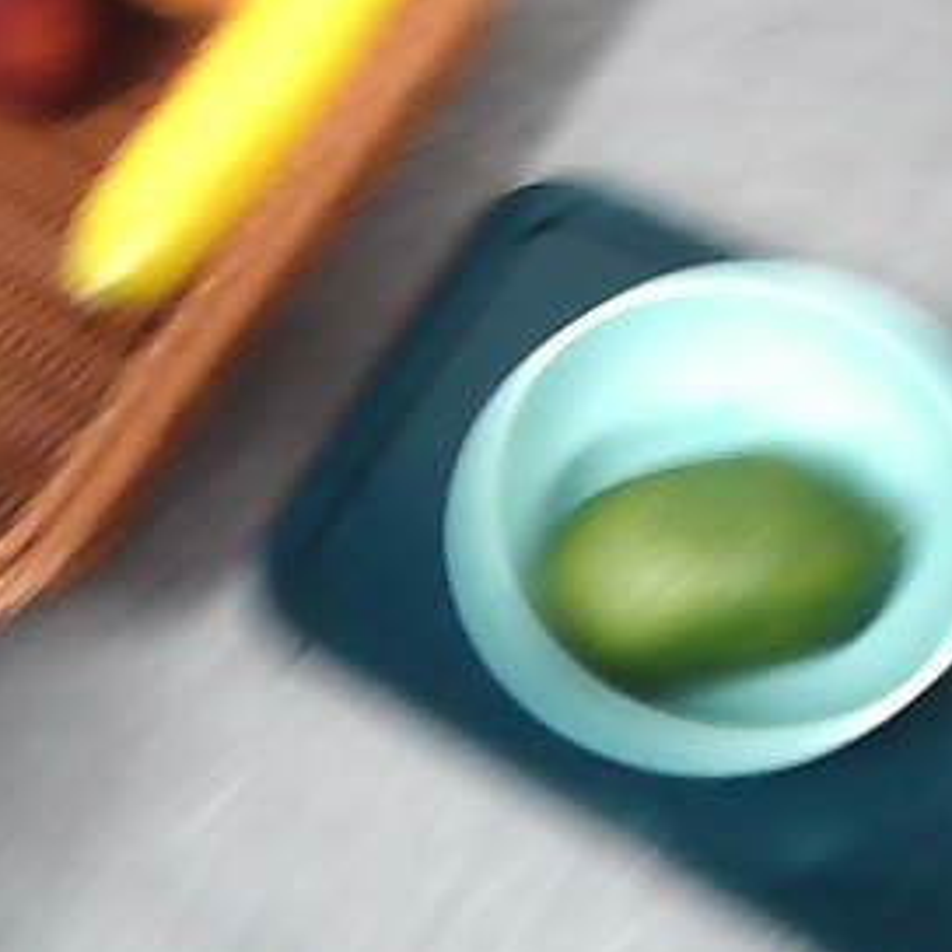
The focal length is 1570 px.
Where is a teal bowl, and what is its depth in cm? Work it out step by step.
Pixel: (736, 358)
Endpoints: (553, 336), (915, 698)
Size in the image = sqrt((915 - 553)^2 + (698 - 336)^2) = 512 px
True size ≈ 11.8 cm
Distance = focal length * true size / size in the image = 1570 * 11.8 / 512 = 36.2 cm
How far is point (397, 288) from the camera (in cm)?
45.0
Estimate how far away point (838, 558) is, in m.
0.352
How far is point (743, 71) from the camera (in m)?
0.455
